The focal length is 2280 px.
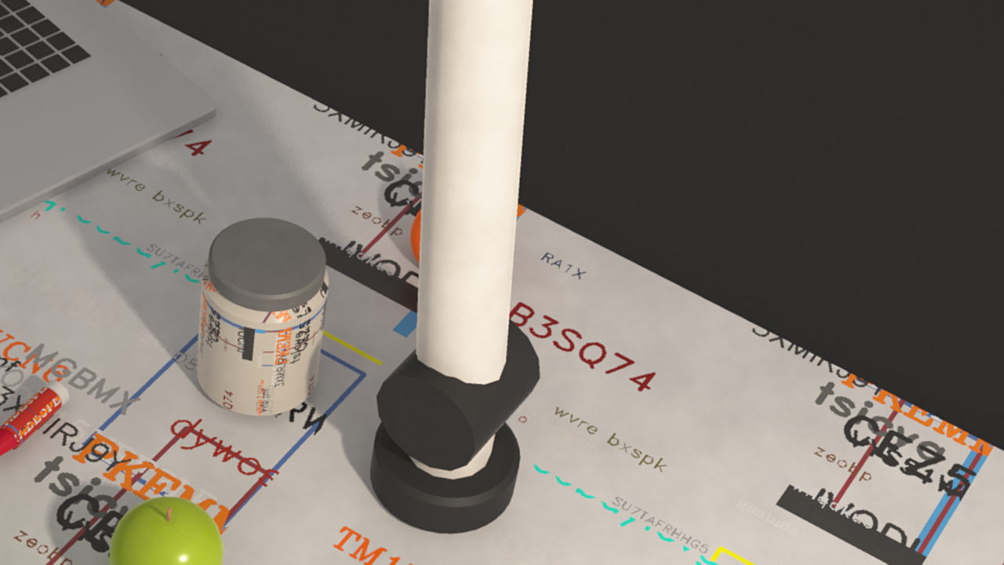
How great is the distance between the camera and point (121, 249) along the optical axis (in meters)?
1.61

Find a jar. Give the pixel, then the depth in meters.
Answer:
(261,316), 1.446 meters

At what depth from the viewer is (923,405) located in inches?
97.01

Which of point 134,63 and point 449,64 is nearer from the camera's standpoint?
point 449,64

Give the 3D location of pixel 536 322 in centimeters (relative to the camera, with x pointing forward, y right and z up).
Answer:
(161.4, 2.4, -2.9)

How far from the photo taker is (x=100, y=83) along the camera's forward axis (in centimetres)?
171.2

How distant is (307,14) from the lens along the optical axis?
2.79 m

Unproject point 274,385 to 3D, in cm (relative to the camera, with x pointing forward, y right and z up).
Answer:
(149.0, -14.8, -6.7)

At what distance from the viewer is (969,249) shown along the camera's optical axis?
2.65 meters

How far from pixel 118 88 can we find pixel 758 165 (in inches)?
45.65

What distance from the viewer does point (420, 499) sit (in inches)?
56.82

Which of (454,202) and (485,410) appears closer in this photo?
(454,202)

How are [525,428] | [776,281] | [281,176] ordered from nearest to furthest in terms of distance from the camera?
[525,428]
[281,176]
[776,281]

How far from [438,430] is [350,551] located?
0.348ft

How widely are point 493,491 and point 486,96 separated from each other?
311 mm

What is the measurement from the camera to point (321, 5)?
2.81 metres

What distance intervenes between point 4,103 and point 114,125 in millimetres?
82

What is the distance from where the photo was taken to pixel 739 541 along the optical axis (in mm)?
1497
